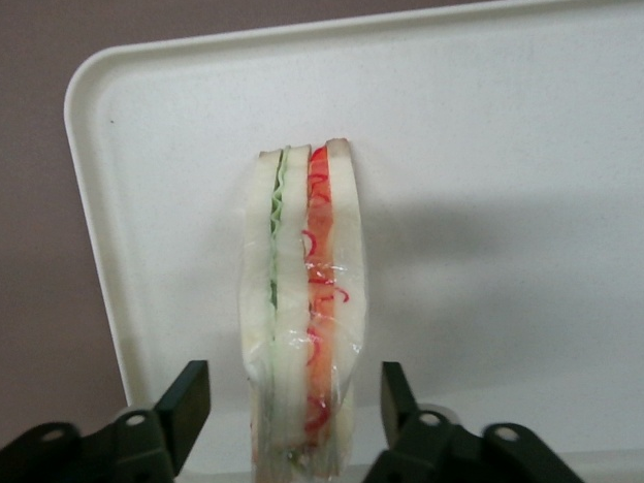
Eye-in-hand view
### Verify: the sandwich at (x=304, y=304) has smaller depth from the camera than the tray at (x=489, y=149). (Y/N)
Y

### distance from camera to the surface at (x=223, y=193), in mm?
213 millimeters

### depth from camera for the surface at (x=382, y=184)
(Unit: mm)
208 millimeters

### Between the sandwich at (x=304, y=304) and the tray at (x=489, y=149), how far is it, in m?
0.127 meters

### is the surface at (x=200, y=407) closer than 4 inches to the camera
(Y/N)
N

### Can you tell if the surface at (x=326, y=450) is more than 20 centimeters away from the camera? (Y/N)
N

